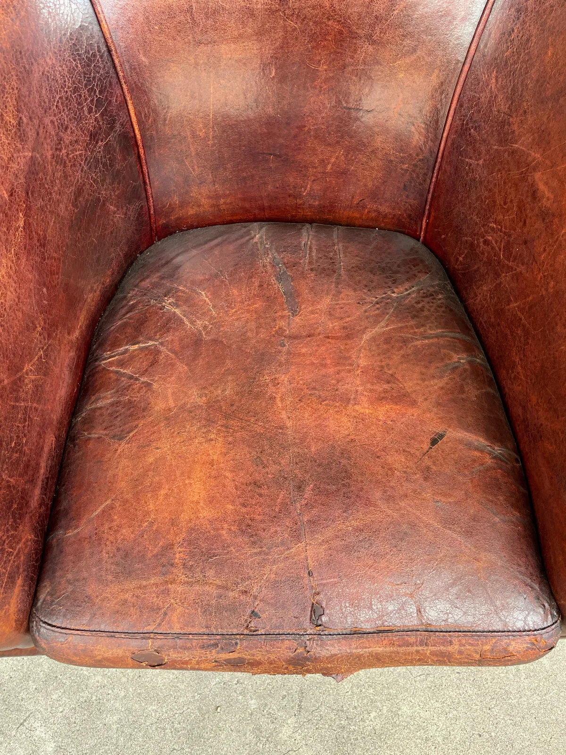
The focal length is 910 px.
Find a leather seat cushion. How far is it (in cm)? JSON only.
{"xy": [292, 469], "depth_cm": 96.0}
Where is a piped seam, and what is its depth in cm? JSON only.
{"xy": [307, 633], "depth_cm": 89.7}
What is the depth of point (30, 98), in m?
0.952
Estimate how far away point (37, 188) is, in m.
0.962
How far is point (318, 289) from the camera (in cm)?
111.1
